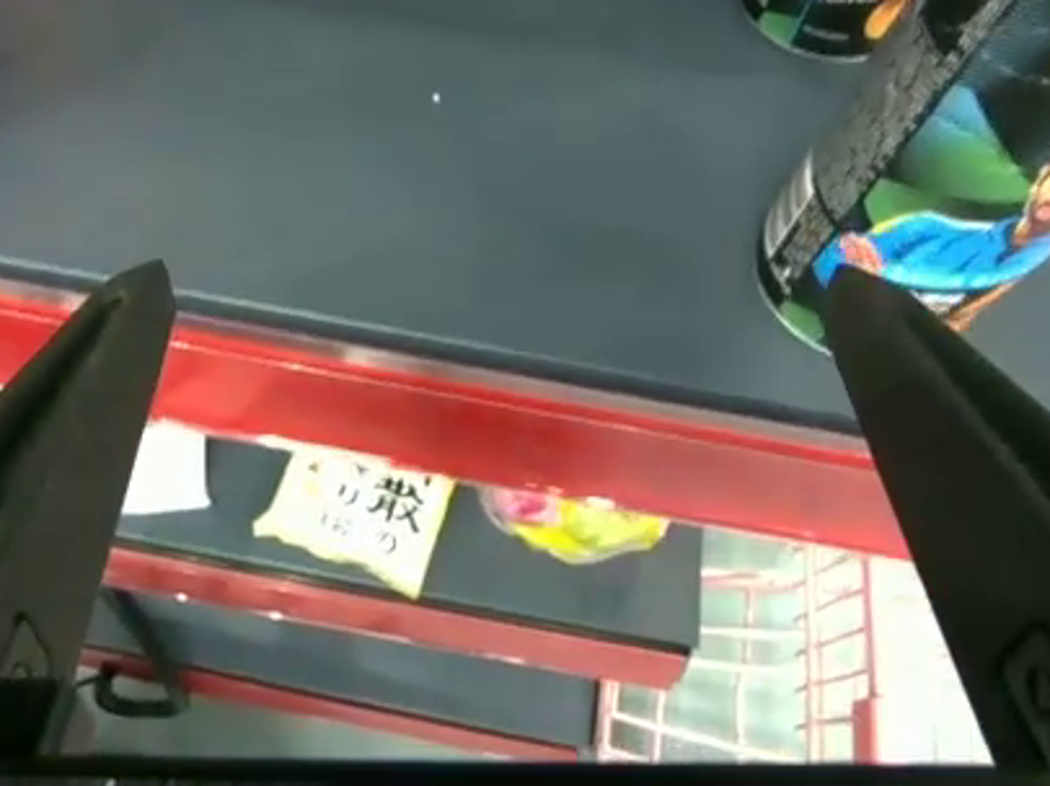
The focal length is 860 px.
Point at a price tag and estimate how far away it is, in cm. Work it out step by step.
Position in the image: (355, 500)
Edge pixels: (277, 488), (436, 540)
Span in the image = sqrt((436 - 277)**2 + (540 - 488)**2) = 167 px
Actual span ~ 12.6 cm
Distance from the camera = focal length * actual span / span in the image = 860 * 12.6 / 167 = 64.9 cm
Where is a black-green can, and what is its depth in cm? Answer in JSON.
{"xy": [1004, 140], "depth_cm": 17.6}
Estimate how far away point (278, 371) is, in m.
0.262
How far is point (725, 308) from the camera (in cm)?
26.9
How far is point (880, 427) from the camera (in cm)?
10.9
